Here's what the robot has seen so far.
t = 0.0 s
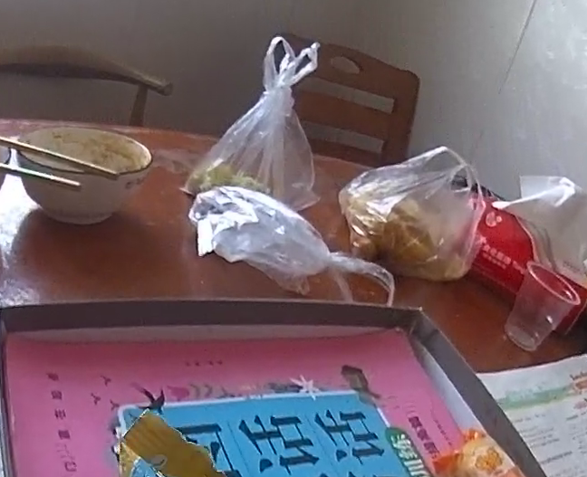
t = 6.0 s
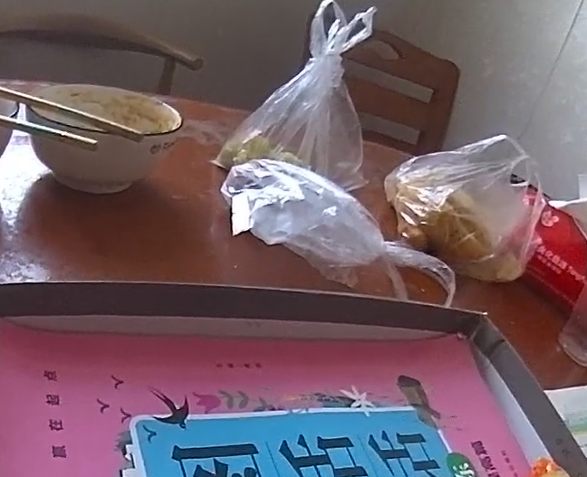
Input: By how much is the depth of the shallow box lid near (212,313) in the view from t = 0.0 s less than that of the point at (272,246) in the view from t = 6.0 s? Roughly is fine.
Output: 78 millimeters
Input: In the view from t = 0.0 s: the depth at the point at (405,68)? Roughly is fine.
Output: approximately 1454 millimeters
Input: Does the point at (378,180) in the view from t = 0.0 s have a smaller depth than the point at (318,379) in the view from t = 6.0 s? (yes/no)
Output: no
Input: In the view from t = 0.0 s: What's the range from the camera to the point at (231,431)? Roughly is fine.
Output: approximately 284 millimeters
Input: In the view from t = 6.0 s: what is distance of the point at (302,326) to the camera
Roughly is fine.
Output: approximately 298 millimeters
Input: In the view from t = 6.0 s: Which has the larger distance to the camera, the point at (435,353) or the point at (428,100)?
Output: the point at (428,100)
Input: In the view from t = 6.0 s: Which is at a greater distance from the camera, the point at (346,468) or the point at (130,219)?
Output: the point at (130,219)
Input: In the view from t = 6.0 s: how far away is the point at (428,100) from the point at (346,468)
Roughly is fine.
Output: approximately 1236 millimeters
